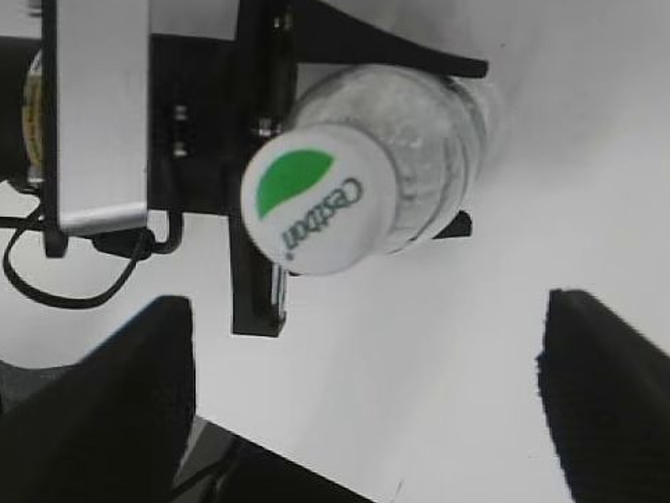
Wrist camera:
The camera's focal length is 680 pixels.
1. Which has more distance from the camera: the spot at pixel column 419, row 17 or the cap at pixel column 308, row 198?
The spot at pixel column 419, row 17 is farther.
2. Which has more distance from the camera: the spot at pixel column 129, row 210 or the spot at pixel column 505, row 267?
The spot at pixel column 505, row 267 is farther.
3. Which has more distance from the camera: the spot at pixel column 164, row 243 or the spot at pixel column 498, row 456?
The spot at pixel column 498, row 456 is farther.
